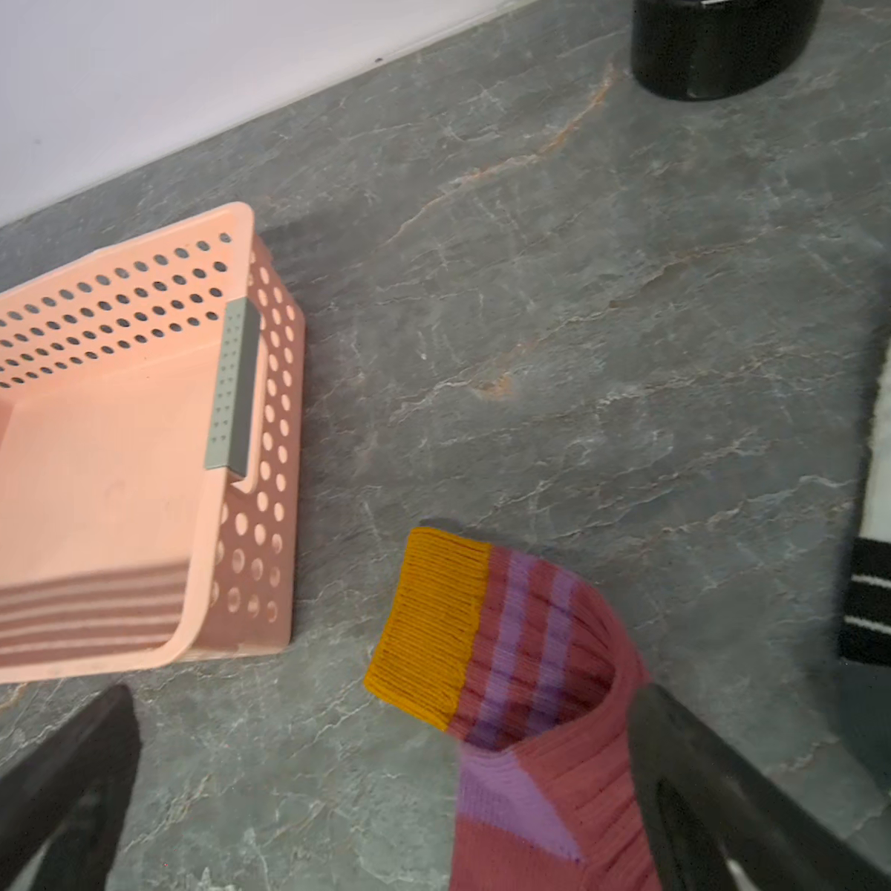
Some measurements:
Teleop check — nudging the hand 4 cm forward, would it still be short of the maroon sock at <549, 693>? Answer yes or no.
yes
Which way is the maroon sock at <549, 693>, left or right of the gripper jaws?
right
